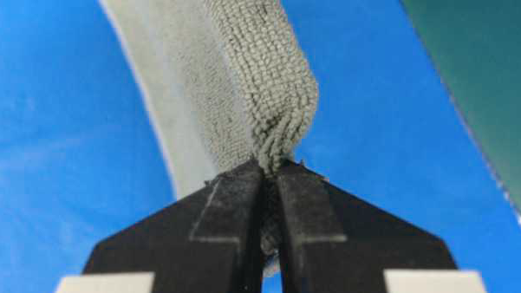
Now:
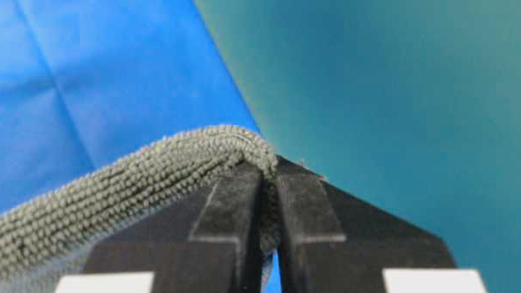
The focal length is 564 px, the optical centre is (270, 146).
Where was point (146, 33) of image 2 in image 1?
out of view
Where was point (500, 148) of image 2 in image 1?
out of view
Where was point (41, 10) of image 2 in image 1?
out of view
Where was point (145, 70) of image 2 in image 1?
out of view
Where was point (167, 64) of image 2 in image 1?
out of view
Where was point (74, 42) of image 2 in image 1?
out of view
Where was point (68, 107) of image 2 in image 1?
out of view
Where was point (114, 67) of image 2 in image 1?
out of view
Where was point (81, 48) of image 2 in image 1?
out of view
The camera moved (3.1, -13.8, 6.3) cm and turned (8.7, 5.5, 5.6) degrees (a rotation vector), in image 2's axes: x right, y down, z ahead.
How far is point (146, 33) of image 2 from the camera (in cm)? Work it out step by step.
Match in image 1: out of view, so can't triangulate
Depth by eye ≈ 48.7 cm
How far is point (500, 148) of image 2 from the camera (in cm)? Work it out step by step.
Match in image 1: out of view, so can't triangulate
Depth by eye ≈ 23.5 cm
